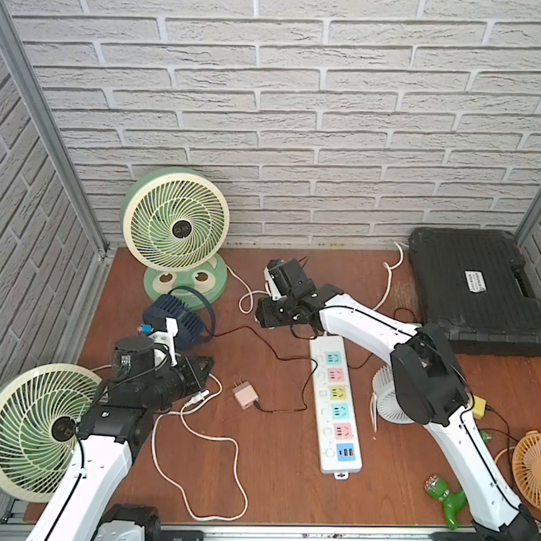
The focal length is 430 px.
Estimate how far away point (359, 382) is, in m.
0.972
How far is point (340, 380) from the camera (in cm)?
93.8
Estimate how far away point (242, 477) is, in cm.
84.0
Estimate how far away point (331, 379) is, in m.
0.941
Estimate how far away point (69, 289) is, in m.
1.111
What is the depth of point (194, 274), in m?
1.124
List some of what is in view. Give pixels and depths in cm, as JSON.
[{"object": "pink usb charger", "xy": [245, 392], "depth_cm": 92.6}, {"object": "white power strip cable", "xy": [394, 267], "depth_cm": 118.9}, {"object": "large green cream fan", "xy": [27, 429], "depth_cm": 72.2}, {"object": "thin black fan cable", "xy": [233, 331], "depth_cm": 102.0}, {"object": "green toy drill", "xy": [431, 482], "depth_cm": 80.5}]
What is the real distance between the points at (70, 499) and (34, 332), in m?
0.597
